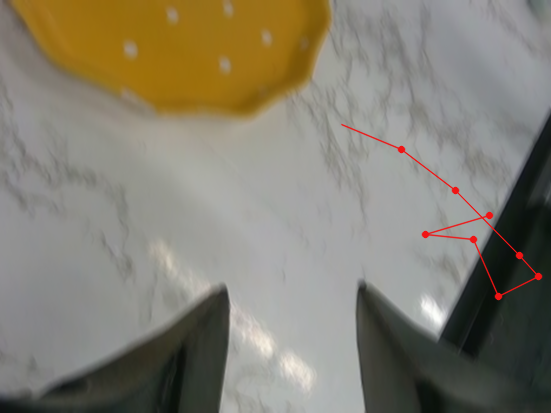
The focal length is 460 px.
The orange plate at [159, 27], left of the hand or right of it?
left
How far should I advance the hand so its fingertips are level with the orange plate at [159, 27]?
6.8in
